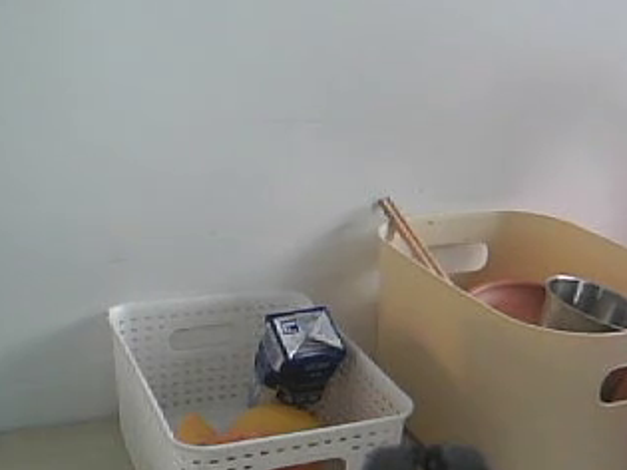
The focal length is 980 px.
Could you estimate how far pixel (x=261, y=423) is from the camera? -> 62.6 centimeters or so.
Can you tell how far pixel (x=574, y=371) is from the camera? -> Somewhere near 57.1 centimeters.
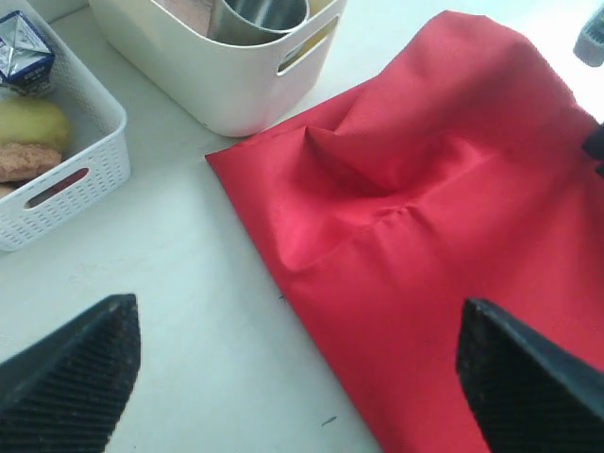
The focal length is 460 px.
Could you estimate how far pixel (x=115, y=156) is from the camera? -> 38.6 centimeters or so.
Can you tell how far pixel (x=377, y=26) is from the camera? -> Somewhere near 56.7 centimeters.
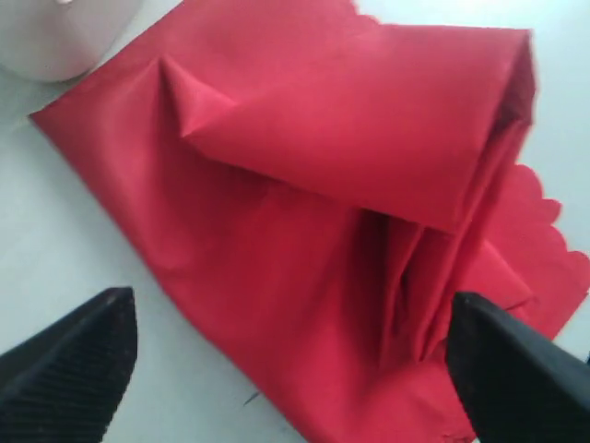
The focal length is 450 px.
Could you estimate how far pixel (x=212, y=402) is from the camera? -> 32.9 centimeters or so.
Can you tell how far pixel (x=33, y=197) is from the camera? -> Somewhere near 32.8 centimeters.
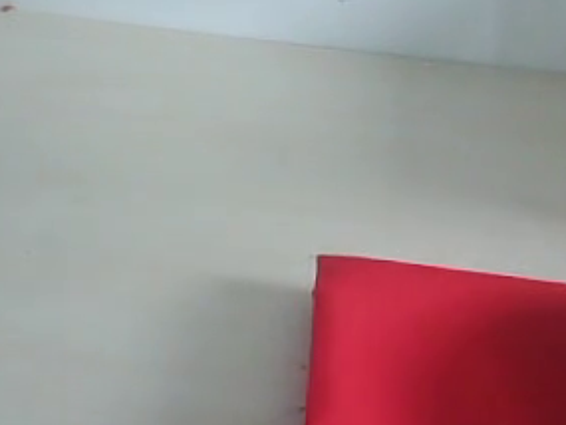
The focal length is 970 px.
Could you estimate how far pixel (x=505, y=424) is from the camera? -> 35.8 centimeters or so.
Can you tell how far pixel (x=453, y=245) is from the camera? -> Somewhere near 47.8 centimeters.
